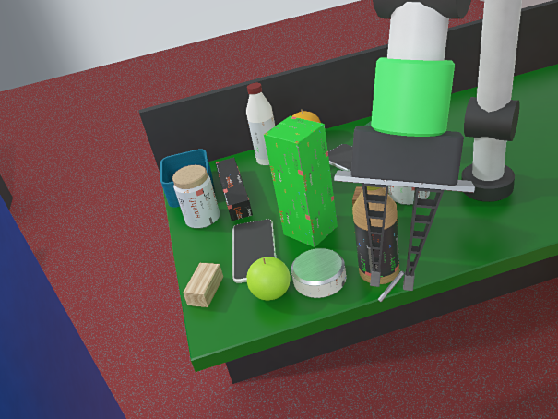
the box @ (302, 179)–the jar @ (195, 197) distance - 23 centimetres
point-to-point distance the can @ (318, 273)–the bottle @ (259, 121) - 42 centimetres
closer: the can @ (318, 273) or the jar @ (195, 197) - The can
